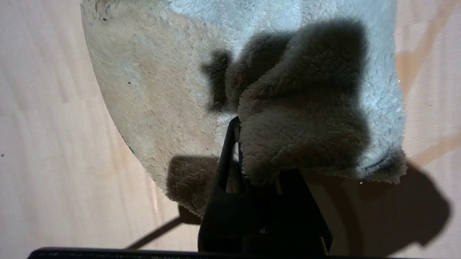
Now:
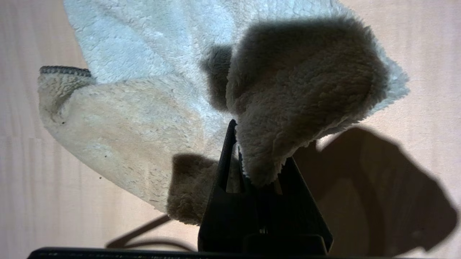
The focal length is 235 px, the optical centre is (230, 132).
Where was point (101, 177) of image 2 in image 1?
[7, 161]
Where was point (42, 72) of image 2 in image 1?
out of view
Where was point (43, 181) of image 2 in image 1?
out of view
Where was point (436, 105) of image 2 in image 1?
out of view
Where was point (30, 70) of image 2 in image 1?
out of view
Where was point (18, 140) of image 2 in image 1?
out of view
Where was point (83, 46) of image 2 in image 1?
out of view
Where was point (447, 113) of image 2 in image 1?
out of view
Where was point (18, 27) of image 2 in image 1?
out of view
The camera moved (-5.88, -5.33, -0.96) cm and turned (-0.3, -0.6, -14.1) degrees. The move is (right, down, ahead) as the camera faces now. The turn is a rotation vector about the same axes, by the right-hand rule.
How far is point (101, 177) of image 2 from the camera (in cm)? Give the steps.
In image 1: (7, 161)
Lens distortion: small
Corrected for the turn = (7, 161) rotated by (0.3, 0.6, 14.1) degrees = (11, 105)
Parallax in x = 11 - 101 = -90 px
Pixels from centre = 11 - 230 = -219 px
Depth = (focal length * move right - pixels from centre * move ahead) / parallax = (235 * (-5.88) - (-219) * (-0.96)) / (-90) = (-1381.8 - 210.24) / (-90) = -1592.04 / (-90) = 17.7 cm
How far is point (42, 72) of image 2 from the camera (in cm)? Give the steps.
In image 1: out of view, so can't triangulate
Depth: about 15.9 cm
